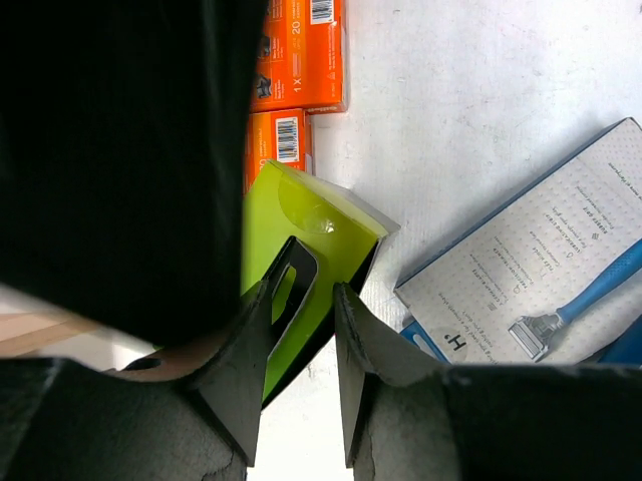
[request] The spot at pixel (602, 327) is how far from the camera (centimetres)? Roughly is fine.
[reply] Roughly 26 cm.
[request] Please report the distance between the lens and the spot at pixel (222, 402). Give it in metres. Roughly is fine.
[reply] Roughly 0.07 m.
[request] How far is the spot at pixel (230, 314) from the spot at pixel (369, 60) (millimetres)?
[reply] Roughly 276 mm.
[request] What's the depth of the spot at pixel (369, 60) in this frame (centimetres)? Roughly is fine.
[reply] Roughly 32 cm.
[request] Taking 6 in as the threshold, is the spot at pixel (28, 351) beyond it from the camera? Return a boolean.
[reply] True
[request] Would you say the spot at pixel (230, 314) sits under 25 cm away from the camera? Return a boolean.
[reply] True
